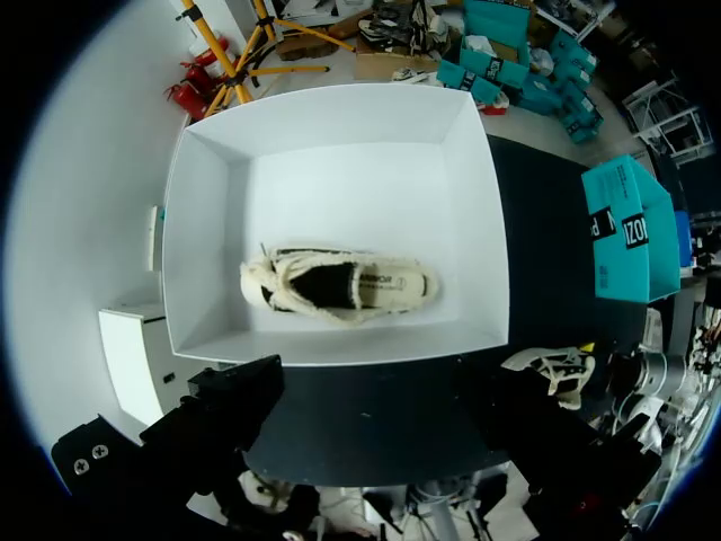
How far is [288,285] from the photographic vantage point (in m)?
0.265

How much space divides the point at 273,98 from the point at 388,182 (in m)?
0.206

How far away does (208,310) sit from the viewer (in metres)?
0.288

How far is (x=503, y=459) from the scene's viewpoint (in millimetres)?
347

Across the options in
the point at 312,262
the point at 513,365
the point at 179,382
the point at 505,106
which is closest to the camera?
the point at 312,262

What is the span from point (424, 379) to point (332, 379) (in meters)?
0.143

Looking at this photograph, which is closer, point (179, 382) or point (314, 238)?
point (314, 238)

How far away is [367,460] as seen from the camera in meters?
0.347

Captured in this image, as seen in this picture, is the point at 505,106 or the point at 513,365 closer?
the point at 513,365

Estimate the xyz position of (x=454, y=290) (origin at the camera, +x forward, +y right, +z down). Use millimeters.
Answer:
(341, 131, 20)

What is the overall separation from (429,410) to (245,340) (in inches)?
12.17

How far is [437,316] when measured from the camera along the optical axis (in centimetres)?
34.1

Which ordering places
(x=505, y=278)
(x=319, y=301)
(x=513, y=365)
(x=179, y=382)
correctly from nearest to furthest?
(x=505, y=278), (x=319, y=301), (x=513, y=365), (x=179, y=382)

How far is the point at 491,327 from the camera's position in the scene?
0.769 feet

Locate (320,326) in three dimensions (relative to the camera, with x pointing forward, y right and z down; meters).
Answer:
(0.342, -0.069, 0.073)

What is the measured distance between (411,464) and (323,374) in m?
0.259

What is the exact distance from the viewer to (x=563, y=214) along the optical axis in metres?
0.344

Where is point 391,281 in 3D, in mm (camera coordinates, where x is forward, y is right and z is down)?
(315, 32, 6)

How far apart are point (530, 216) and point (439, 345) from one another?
0.986 feet

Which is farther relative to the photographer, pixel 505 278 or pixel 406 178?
pixel 406 178

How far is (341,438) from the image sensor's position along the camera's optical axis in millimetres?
346

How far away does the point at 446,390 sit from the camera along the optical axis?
0.345 m

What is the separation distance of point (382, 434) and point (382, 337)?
20.6 centimetres
